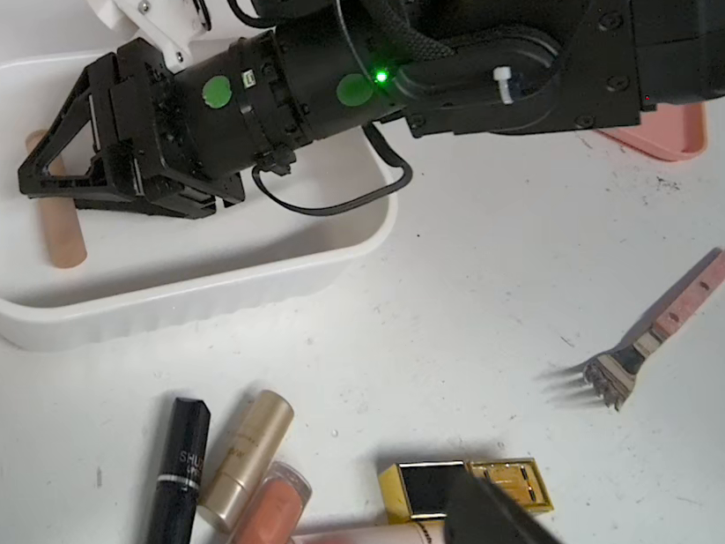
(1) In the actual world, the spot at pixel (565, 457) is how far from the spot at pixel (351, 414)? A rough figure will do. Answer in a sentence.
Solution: From the spot at pixel (565, 457) to the spot at pixel (351, 414) it is 12 centimeters.
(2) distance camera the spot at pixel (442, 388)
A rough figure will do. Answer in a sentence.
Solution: Measured from the camera, the spot at pixel (442, 388) is 39 centimeters away.
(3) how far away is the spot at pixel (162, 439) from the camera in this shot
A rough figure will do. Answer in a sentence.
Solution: The camera is separated from the spot at pixel (162, 439) by 30 centimeters.
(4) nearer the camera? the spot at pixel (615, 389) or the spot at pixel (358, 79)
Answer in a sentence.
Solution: For the spot at pixel (615, 389) versus the spot at pixel (358, 79), closer to the camera is the spot at pixel (358, 79).
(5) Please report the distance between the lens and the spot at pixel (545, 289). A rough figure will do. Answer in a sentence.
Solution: As far as I can tell, the spot at pixel (545, 289) is 46 centimeters from the camera.
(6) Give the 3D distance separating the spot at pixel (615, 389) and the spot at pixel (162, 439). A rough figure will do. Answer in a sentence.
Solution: In the real scene, the spot at pixel (615, 389) and the spot at pixel (162, 439) are separated by 27 centimeters, point to point.
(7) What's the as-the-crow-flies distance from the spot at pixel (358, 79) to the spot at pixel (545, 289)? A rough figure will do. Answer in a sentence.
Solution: The spot at pixel (358, 79) and the spot at pixel (545, 289) are 26 centimeters apart.
